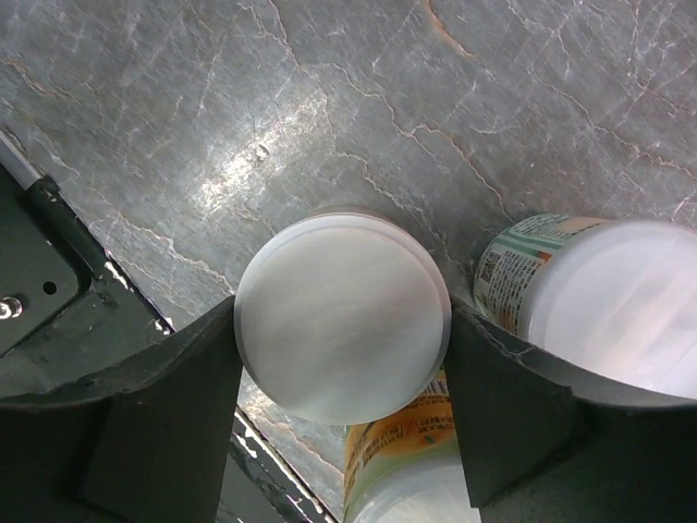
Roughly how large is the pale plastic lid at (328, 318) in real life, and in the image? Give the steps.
Real size ~ 6.4 cm
Edges: (234, 318), (450, 318)
Size in the image = 450 - 234 = 216 px
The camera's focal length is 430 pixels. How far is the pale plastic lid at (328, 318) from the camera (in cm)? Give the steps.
Distance = focal length * real size / size in the image = 430 * 6.4 / 216 = 12.7 cm
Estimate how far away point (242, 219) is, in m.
0.20
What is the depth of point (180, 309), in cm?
20.3
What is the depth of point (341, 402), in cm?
13.2
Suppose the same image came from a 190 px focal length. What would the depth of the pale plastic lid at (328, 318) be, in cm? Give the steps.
Distance = focal length * real size / size in the image = 190 * 6.4 / 216 = 5.6 cm
